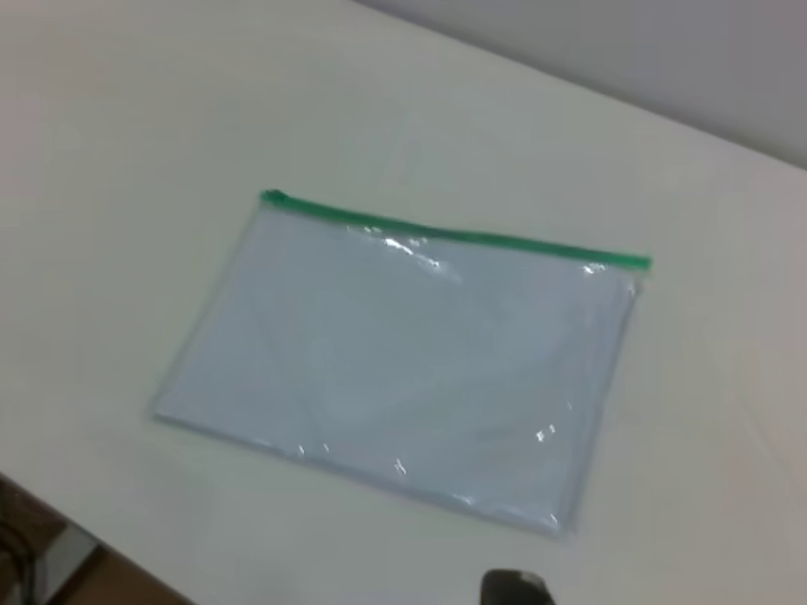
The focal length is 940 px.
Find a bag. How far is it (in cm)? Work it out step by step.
Position in the image: (403, 361)
Opposite edges: (218, 285), (604, 399)
Size in pixels = sqrt((604 - 218)**2 + (399 - 285)**2) = 402 px
Actual size ~ 30.6 cm
Distance from the camera = focal length * actual size / size in pixels = 940 * 30.6 / 402 = 71.6 cm
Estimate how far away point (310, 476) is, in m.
0.650
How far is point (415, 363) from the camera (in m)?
0.689
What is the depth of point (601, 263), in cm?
72.1
